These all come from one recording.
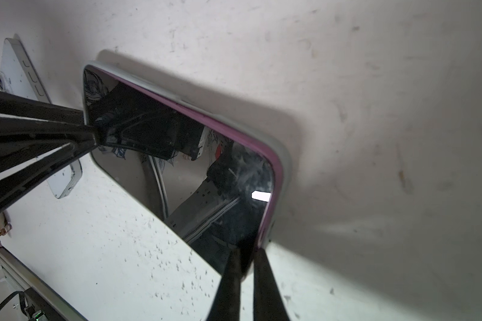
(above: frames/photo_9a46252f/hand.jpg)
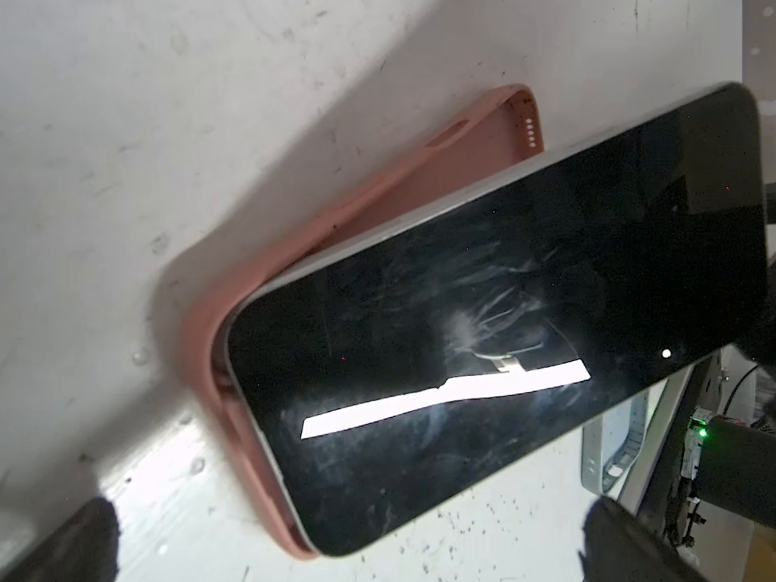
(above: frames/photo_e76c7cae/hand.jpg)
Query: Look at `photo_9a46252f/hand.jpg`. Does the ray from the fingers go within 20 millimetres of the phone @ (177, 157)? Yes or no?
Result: no
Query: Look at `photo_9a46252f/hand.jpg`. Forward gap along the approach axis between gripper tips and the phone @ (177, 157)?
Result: around 37 millimetres
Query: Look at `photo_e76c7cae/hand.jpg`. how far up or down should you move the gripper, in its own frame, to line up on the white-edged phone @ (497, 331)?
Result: up: 17 millimetres
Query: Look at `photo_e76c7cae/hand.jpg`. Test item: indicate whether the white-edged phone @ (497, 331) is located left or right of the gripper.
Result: right
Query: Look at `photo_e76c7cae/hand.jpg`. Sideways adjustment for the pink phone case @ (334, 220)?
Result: left: 2 millimetres
